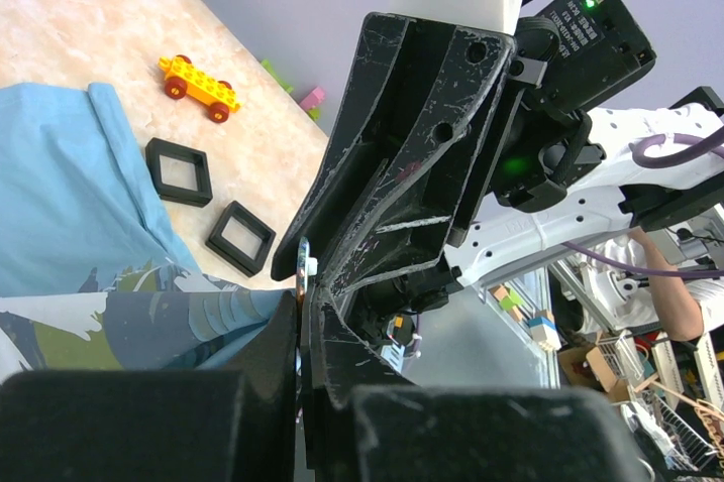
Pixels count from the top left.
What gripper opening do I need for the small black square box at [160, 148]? 7.3cm
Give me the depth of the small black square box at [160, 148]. 50.7cm
